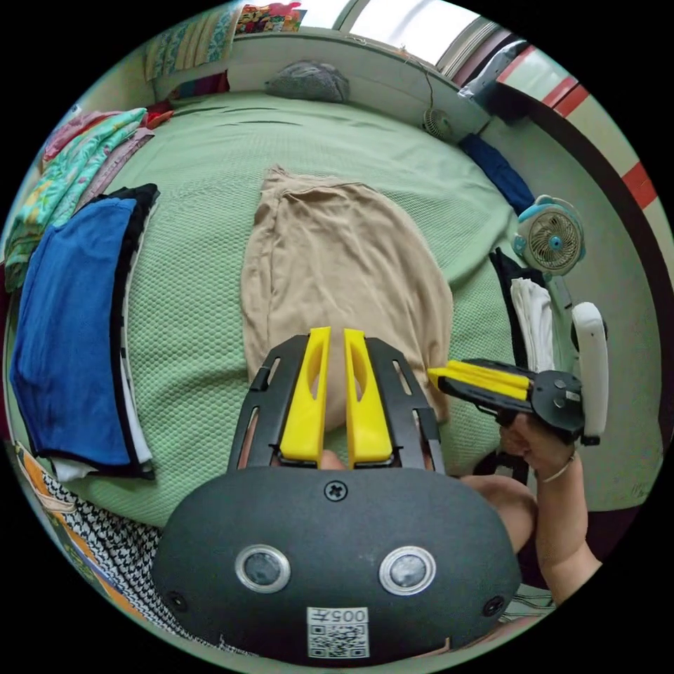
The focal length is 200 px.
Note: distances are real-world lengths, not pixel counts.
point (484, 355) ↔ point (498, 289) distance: 6.8 inches
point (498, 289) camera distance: 13.2 inches
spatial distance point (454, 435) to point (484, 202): 30.8 inches
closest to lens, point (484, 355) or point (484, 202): point (484, 355)
